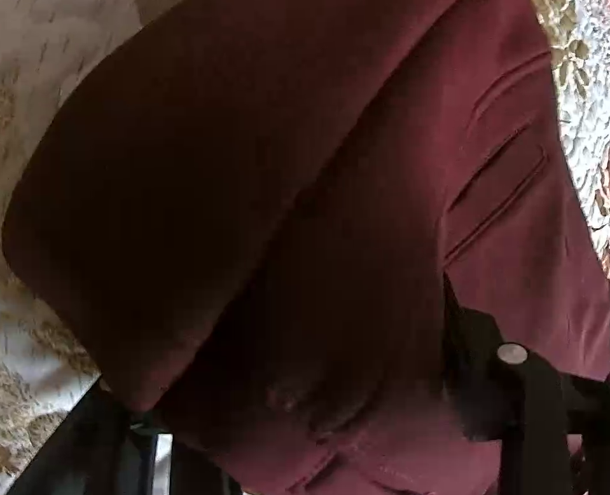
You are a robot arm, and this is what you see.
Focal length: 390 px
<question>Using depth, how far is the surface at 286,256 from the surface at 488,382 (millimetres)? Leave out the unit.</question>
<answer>51</answer>
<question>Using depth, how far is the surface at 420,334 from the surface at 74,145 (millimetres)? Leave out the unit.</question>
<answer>91</answer>
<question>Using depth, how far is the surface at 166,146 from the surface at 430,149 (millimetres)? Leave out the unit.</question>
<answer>70</answer>
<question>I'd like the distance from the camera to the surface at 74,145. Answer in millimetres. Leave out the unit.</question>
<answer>74</answer>
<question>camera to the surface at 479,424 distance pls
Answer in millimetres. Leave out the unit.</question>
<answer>68</answer>
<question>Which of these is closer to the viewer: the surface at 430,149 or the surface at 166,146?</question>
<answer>surface at 166,146</answer>
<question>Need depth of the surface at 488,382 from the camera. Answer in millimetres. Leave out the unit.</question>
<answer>70</answer>
